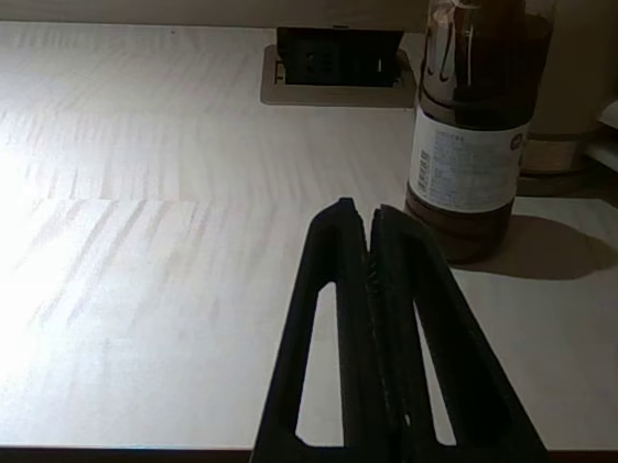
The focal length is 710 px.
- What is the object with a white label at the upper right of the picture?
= A bottle of dark liquid
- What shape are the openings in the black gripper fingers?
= Long, narrow triangles
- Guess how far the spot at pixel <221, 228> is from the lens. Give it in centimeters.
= 45.3
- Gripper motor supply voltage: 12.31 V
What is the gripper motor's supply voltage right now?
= 12.31 V
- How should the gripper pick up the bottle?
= Grip its sides gently and keep it upright
